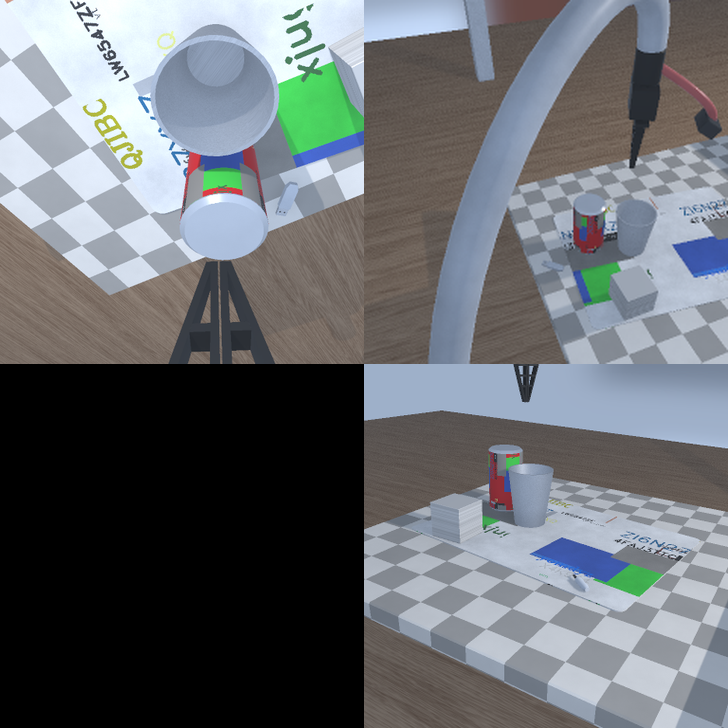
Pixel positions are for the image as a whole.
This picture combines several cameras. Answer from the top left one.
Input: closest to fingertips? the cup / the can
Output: The jaws are nearer to one of the cup and the can, namely the can.
